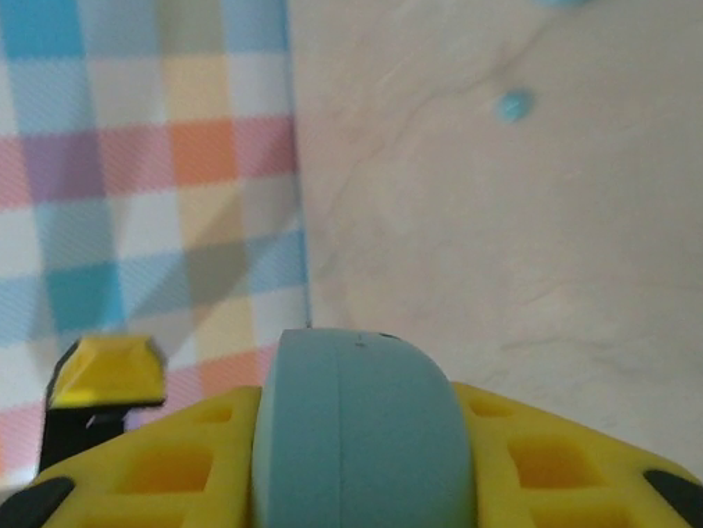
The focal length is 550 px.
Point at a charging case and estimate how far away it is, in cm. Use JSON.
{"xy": [364, 436], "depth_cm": 6.8}
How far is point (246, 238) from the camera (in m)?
0.799
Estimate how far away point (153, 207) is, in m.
0.738
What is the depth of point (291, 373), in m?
0.077
